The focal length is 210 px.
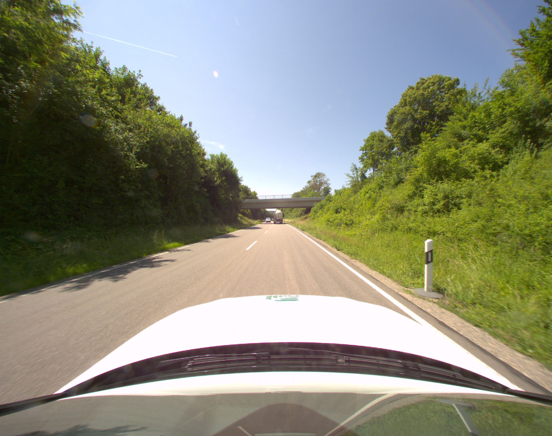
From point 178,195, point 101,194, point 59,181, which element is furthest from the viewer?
point 178,195

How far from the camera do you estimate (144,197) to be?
15048 millimetres

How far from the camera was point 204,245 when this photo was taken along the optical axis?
39.9 feet

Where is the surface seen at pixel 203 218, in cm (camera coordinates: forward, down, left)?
(2946, 21, 1091)

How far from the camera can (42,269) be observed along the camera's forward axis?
20.3 feet

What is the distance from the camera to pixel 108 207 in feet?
40.4

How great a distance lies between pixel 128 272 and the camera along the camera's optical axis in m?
6.21

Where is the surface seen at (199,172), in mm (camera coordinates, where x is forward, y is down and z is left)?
(23199, -4954, 8982)

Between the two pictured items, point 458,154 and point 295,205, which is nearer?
point 458,154

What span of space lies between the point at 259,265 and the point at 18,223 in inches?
405

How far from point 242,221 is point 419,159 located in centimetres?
5082

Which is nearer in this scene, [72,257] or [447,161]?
[72,257]

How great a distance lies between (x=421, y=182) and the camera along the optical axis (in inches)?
531

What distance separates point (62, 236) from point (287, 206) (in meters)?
52.7

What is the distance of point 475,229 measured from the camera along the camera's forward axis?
25.9 feet

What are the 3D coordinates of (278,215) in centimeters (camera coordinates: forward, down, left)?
(5542, -34, 35)

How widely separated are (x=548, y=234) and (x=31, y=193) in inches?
733

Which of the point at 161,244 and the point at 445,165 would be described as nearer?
the point at 161,244

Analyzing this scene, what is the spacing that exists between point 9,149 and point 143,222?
7.97m

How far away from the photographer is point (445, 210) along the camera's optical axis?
1093 cm

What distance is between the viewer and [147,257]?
8.73 m

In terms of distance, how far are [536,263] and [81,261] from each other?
13297 millimetres

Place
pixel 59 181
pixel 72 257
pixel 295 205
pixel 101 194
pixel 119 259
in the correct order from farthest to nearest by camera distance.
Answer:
pixel 295 205, pixel 101 194, pixel 59 181, pixel 119 259, pixel 72 257
